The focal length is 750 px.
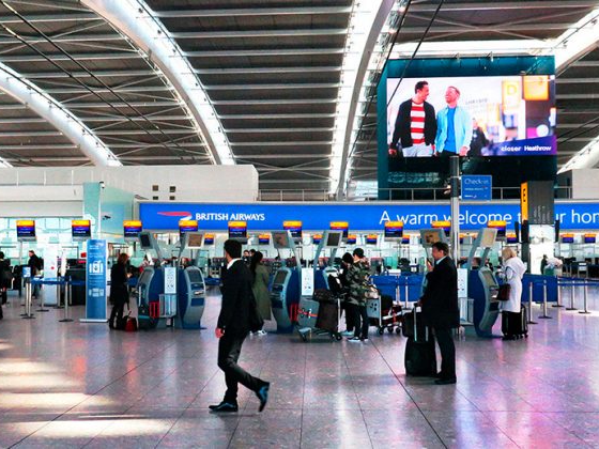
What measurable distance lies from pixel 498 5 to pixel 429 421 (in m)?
25.4

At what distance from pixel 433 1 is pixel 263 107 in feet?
53.5

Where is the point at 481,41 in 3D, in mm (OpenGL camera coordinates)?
(8366, 8415, -34365)

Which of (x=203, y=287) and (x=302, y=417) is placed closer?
(x=302, y=417)

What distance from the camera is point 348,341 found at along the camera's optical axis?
38.2 feet

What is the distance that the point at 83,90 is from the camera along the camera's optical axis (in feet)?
126

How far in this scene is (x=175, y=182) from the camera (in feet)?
109

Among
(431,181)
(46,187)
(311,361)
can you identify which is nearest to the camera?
(311,361)

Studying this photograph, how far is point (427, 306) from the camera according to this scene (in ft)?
25.3

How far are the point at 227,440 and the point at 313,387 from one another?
2.28m

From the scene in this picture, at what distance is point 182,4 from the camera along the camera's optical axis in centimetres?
2841

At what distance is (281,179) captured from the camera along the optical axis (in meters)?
58.7

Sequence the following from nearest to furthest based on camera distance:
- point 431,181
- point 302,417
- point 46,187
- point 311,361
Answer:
point 302,417 < point 311,361 < point 46,187 < point 431,181

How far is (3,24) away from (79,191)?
8624 mm

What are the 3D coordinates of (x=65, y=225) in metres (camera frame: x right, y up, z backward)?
(-8.34, -0.02, -26.81)

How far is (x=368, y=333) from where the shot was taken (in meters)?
12.7

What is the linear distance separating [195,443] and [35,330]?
29.9 feet

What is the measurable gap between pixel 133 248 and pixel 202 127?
14.2 metres

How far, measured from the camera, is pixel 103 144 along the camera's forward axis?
50035 millimetres

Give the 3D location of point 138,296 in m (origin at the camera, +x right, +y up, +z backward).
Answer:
(-2.95, -1.32, -13.76)

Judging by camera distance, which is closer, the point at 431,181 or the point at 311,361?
the point at 311,361

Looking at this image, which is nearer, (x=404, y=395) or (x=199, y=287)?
(x=404, y=395)

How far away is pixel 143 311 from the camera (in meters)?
13.6
